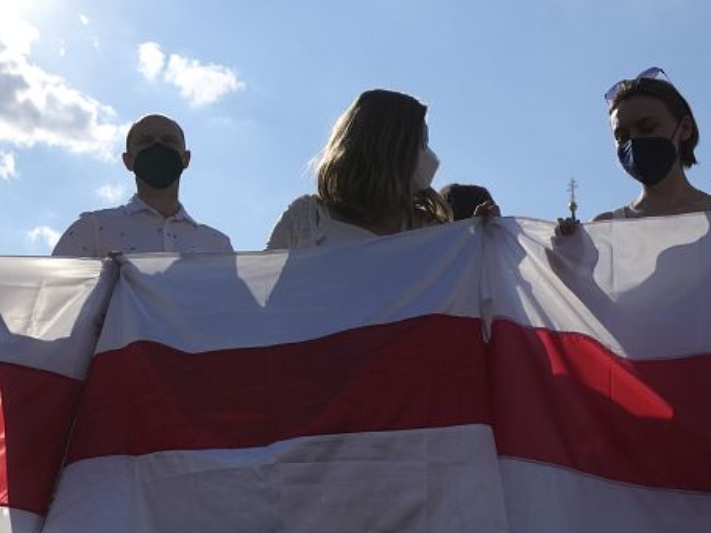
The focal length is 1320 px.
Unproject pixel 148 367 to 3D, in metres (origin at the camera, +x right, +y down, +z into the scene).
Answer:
(-0.68, 0.33, 4.36)

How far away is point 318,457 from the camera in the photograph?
400 cm

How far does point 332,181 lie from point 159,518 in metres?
1.32

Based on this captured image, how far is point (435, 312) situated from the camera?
4.17m

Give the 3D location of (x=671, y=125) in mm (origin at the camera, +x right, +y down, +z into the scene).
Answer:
(1087, -485, 4522)

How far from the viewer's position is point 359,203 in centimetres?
460

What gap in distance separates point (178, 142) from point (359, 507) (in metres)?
2.27

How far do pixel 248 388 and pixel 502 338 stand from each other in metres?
0.82

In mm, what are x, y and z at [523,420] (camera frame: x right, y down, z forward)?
(509, 466, 3977)

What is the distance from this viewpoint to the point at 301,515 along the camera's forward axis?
395 cm

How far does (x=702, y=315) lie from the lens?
4.04 m

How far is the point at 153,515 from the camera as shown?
4.11 metres

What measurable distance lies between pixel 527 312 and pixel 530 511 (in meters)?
0.68

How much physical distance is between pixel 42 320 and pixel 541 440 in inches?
69.7

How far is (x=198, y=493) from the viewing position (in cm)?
409

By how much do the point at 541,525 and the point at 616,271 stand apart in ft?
2.96

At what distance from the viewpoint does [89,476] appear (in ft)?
13.8

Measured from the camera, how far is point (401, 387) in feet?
13.3
